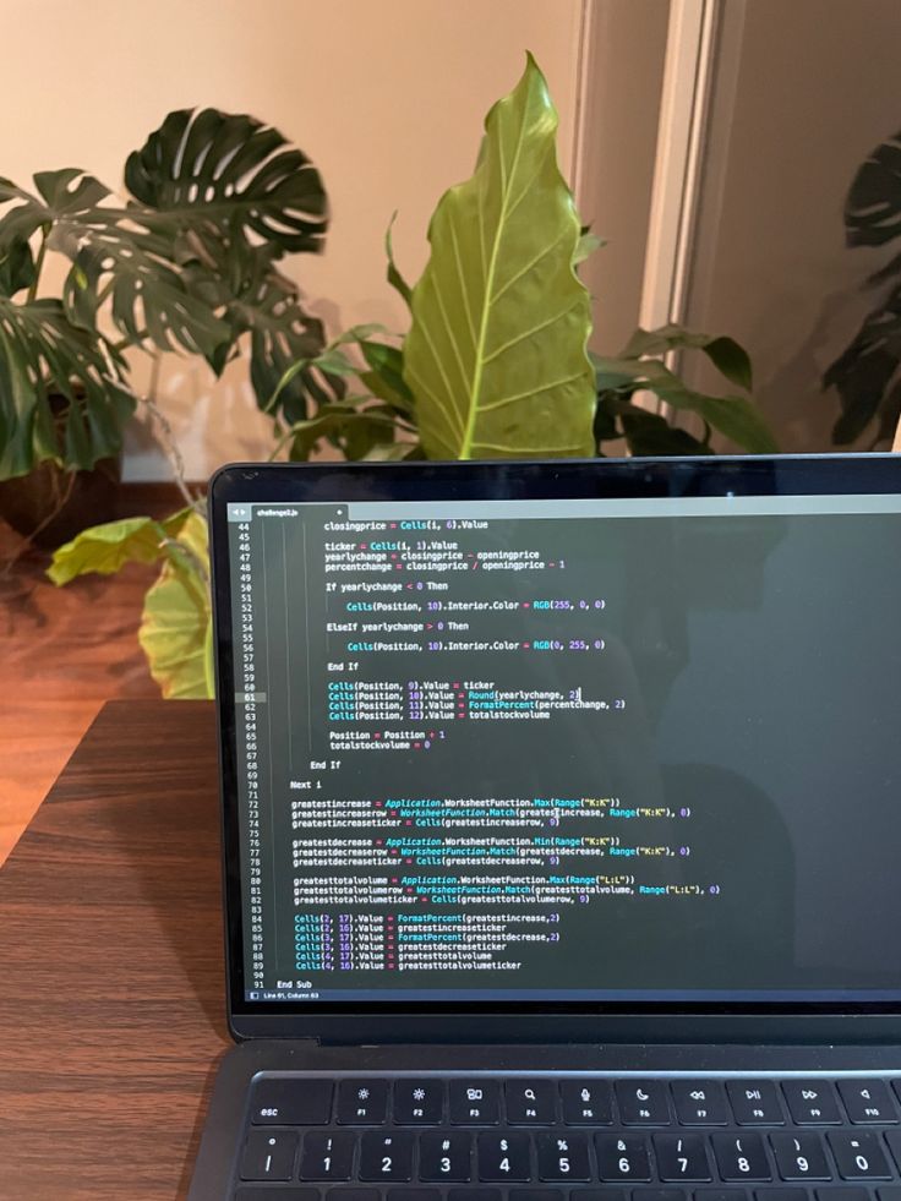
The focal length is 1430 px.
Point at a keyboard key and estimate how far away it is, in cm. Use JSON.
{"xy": [290, 1102], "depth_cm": 46.0}
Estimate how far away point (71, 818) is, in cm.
56.5
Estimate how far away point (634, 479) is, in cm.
45.6
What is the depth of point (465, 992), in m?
0.476
